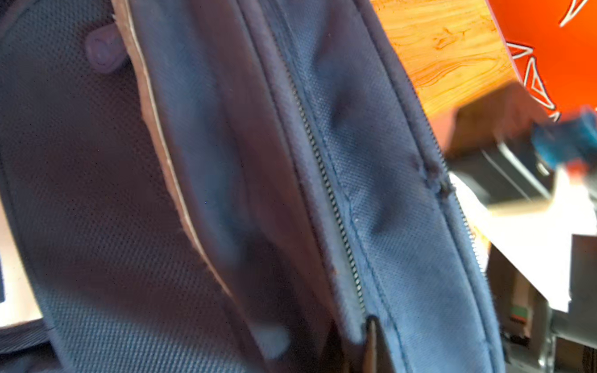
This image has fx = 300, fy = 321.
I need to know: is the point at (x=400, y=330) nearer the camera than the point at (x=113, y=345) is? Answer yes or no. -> Yes
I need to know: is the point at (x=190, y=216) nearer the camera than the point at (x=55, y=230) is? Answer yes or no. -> Yes
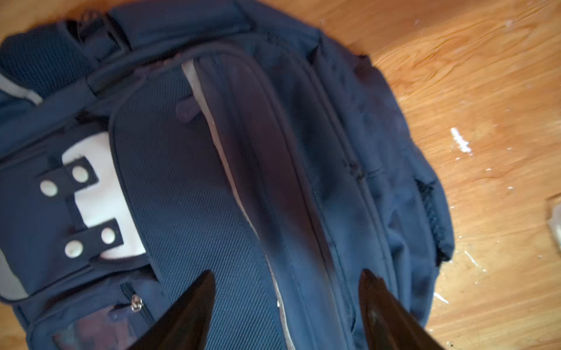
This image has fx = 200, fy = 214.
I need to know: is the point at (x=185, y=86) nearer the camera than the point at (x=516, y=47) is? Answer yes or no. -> Yes
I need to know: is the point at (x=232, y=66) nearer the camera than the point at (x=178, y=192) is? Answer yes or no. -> Yes
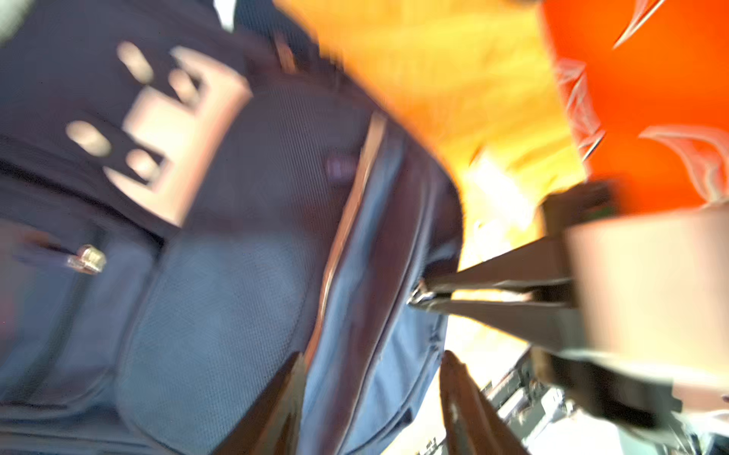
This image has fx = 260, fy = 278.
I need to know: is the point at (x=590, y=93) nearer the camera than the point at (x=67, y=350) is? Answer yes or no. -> No
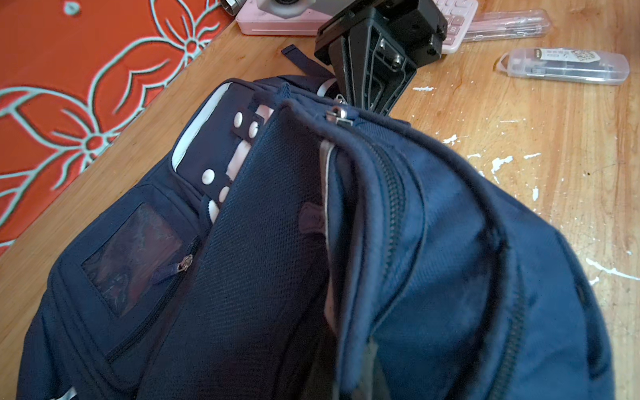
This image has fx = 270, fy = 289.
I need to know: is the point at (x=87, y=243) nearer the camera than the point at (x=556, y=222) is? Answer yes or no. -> No
